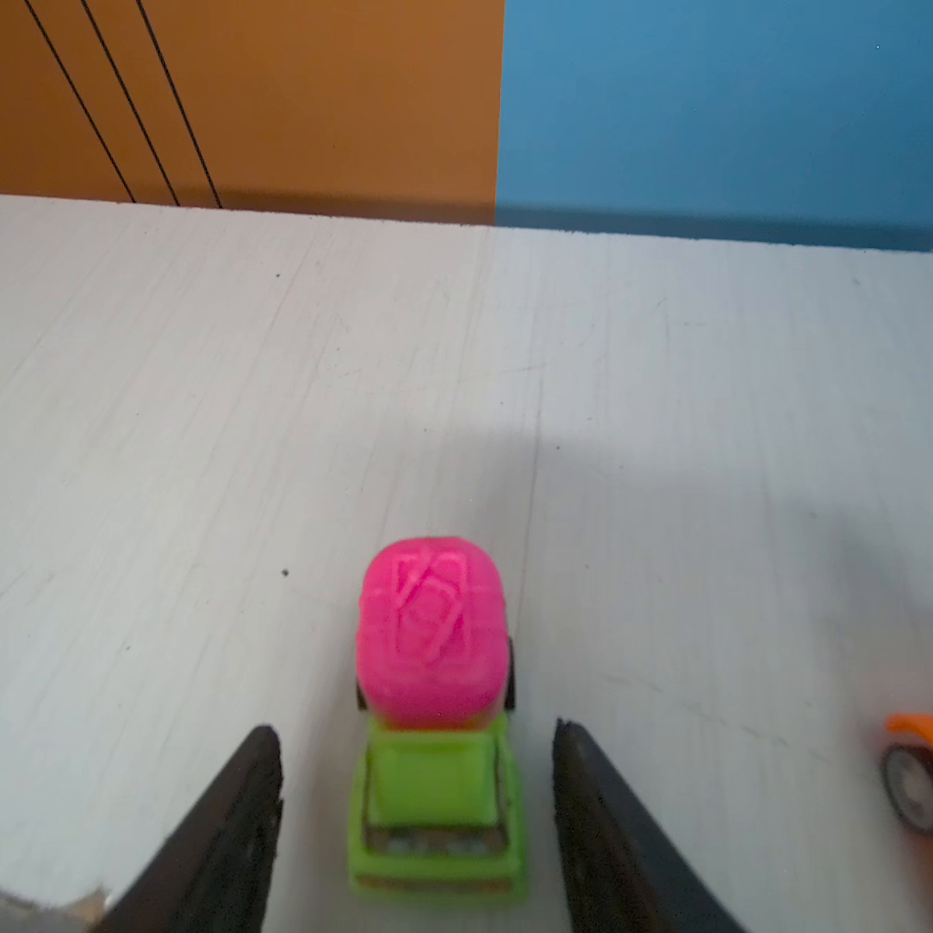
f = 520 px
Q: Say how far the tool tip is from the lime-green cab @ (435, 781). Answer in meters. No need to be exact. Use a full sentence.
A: The lime-green cab @ (435, 781) is located 0.02 meters from the end effector's fingertips.
